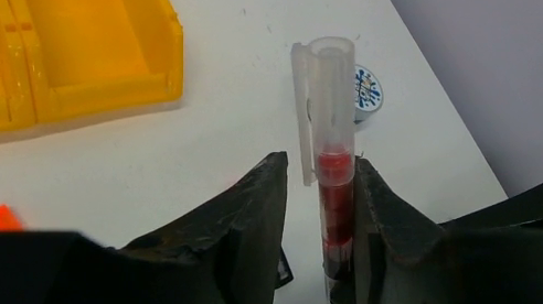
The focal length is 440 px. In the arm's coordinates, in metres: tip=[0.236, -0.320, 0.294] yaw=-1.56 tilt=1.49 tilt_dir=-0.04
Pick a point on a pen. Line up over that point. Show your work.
Pen: at (325, 63)
Where the gripper would land: (131, 297)
Error right in the picture: about -0.029 m (measured in the arm's xy plane; from this camera angle, the point appears right of the landing spot)
Error up in the picture: about -0.004 m
Picture right, in the arm's axes = (cos(yaw), sin(yaw)) = (cos(-1.56), sin(-1.56)) = (0.011, -1.000)
Picture up, in the arm's axes = (-sin(yaw), cos(yaw)) = (1.000, 0.011)
Move = error right * picture right + error up * picture up = -0.029 * (0.011, -1.000) + (-0.004) * (1.000, 0.011) = (-0.004, 0.029) m
Target = tip + move = (0.236, -0.320) + (-0.004, 0.029) = (0.232, -0.291) m
Length of the move = sqrt((-0.004)^2 + 0.029^2) = 0.029 m
Already lined up (within 0.02 m)? 0.029 >= 0.02, so no
